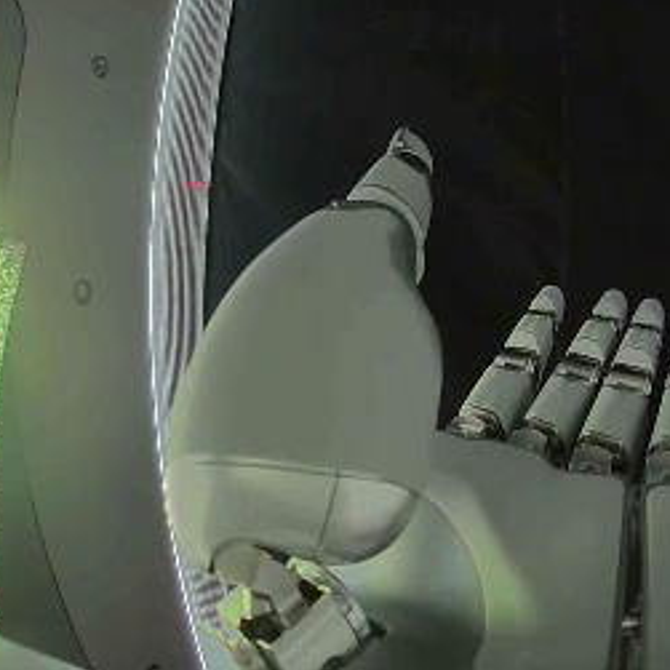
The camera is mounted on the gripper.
From where the picture was taken, pixel (479,238) is about 48.4cm away.
From the lens, pixel (220,236) is about 112.0cm away.
In camera coordinates, pixel (337,25) has a depth of 67.4cm.
The camera is separated from pixel (559,206) by 39.0cm.
From the viewpoint of this photo, pixel (481,268) is 48.6cm away.
The distance separating pixel (337,25) and pixel (559,206) is roughly 57.6cm.
As far as I can tell, pixel (612,73) is 30.9cm from the camera.
The distance between the lens and pixel (601,158) is 33.9cm.
